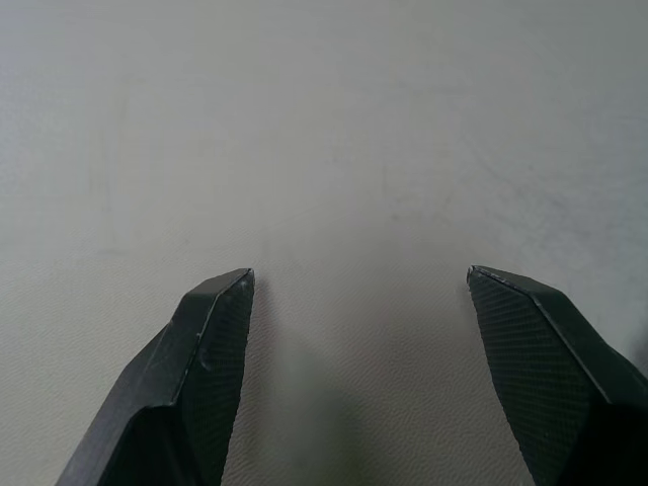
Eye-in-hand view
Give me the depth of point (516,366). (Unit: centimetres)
Approx. 7.9 cm.

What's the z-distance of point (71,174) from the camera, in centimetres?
Approx. 12.8 cm.

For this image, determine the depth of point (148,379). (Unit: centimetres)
Approx. 6.0 cm.

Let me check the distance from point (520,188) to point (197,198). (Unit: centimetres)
Approx. 11.1 cm.

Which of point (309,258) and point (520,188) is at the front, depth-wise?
Point (309,258).

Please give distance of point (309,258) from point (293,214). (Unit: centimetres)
Approx. 1.7 cm.

